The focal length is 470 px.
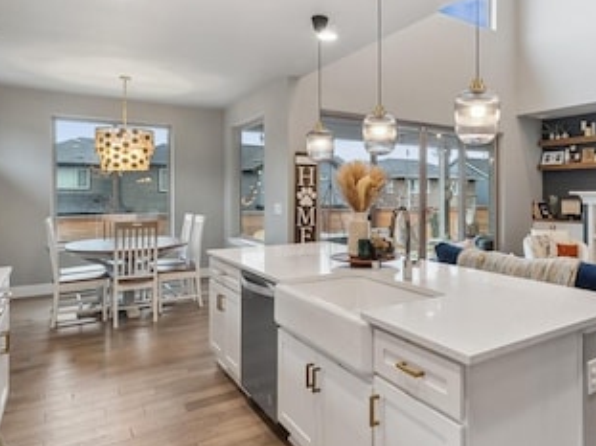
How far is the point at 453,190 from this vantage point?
264 inches

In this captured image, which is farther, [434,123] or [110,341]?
[434,123]

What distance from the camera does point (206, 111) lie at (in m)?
7.56

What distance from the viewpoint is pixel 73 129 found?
7008 mm

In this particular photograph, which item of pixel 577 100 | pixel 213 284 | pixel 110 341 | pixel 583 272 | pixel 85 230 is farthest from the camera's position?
pixel 85 230

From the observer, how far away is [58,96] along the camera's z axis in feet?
22.3

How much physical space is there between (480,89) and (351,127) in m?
3.37

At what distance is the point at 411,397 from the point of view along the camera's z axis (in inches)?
63.1

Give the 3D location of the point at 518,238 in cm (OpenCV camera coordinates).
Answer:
(349, 25, 691)

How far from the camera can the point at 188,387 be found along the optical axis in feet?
11.9

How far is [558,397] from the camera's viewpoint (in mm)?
1563

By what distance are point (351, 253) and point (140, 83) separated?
4102 mm

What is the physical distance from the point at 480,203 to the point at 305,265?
4.76 meters

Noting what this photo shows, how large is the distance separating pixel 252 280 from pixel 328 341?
103 centimetres

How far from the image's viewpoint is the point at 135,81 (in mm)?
5912

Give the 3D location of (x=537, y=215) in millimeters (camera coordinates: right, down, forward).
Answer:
(3937, -116, 7086)

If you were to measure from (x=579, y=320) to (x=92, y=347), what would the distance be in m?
4.18

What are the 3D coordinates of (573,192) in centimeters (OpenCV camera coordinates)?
(436, -47, 668)

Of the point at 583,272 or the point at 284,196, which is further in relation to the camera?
the point at 284,196

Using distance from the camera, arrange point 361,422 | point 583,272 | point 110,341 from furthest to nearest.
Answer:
point 110,341, point 583,272, point 361,422

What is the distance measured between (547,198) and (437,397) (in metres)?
7.01

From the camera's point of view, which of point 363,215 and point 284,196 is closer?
point 363,215

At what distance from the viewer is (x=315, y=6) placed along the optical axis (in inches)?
127
